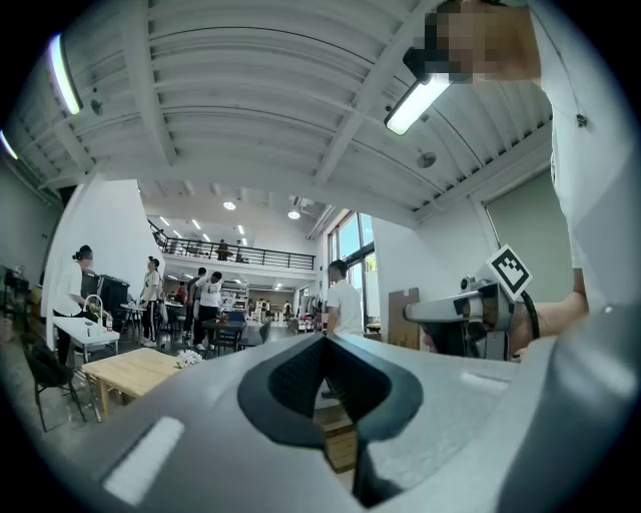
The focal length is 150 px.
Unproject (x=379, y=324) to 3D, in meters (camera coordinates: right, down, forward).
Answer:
(1.330, 1.529, 3.245)

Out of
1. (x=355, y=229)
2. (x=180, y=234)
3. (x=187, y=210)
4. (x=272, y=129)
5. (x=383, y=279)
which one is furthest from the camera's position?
(x=180, y=234)

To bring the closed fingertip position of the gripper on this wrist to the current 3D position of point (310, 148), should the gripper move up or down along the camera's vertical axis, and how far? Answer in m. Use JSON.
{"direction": "up", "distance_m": 1.220}

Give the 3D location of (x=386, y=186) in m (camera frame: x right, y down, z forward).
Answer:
(0.893, -0.999, 1.901)

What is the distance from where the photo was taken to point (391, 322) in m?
2.45

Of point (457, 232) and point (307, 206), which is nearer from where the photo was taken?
point (457, 232)

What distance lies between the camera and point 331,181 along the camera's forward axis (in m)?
1.84

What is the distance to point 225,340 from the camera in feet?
6.75

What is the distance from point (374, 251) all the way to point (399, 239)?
4.190 ft

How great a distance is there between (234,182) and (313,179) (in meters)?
0.96

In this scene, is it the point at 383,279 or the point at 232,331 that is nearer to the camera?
the point at 232,331

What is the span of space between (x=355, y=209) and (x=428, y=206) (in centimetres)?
130.0

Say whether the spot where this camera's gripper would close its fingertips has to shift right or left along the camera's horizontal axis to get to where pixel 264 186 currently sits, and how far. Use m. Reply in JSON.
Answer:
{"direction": "left", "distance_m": 0.680}

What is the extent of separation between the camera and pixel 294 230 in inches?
301.07

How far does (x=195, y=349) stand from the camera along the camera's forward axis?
6.749 ft

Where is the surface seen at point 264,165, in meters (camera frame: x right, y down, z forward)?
(-0.675, -1.103, 1.573)

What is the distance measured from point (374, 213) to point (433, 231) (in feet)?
3.46

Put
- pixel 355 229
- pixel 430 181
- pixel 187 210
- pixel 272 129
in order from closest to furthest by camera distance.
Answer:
pixel 272 129
pixel 430 181
pixel 355 229
pixel 187 210

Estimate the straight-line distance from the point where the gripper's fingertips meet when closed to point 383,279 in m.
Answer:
3.32

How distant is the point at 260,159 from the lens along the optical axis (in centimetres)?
151.2

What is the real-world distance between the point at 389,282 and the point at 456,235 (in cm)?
155.1

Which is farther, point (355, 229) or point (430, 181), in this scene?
point (355, 229)

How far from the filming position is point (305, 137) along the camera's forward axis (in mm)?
1278

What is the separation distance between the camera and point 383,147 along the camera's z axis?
1336 mm

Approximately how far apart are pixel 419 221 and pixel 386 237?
2.986 ft

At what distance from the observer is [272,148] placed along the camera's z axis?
1.39 m

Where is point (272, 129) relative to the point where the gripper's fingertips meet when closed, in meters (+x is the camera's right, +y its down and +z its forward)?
(-0.481, -1.302, 1.058)
